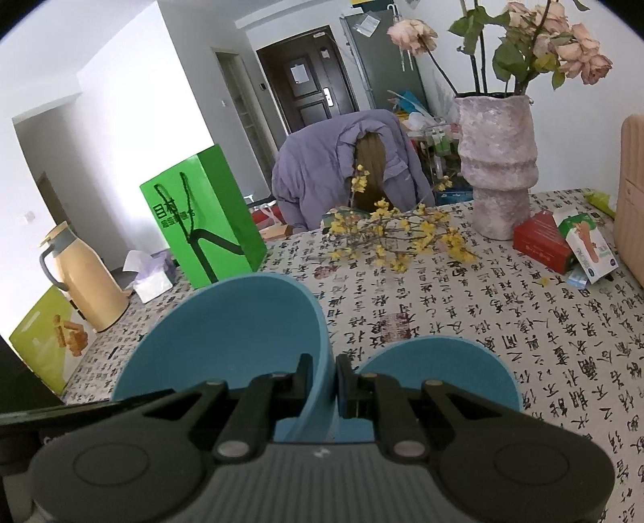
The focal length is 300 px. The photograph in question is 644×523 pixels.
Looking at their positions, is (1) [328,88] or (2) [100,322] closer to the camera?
(2) [100,322]

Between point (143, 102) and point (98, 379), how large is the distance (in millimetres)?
3101

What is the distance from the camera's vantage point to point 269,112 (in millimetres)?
4028

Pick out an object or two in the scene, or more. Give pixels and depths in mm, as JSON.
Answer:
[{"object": "beige thermos jug", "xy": [87, 278], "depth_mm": 636}, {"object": "smaller blue bowl", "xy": [439, 371], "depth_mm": 273}]

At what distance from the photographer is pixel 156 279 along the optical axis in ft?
2.353

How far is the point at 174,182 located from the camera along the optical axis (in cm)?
52.6

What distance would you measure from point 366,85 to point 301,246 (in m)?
2.741

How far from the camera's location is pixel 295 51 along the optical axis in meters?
3.661

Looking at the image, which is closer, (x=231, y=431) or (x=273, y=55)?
(x=231, y=431)

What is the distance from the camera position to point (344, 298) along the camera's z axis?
18.99 inches

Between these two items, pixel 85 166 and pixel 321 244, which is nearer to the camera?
pixel 321 244

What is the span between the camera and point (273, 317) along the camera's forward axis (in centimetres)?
18.9

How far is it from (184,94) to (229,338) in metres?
3.095

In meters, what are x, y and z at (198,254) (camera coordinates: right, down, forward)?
(-0.278, -0.081, 0.626)

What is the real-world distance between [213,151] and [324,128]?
2.363ft

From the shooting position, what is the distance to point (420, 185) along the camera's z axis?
113.0cm

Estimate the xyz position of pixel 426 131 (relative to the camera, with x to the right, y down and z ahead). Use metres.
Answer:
(0.693, -1.072, 1.726)

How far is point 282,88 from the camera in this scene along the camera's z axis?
13.467 ft
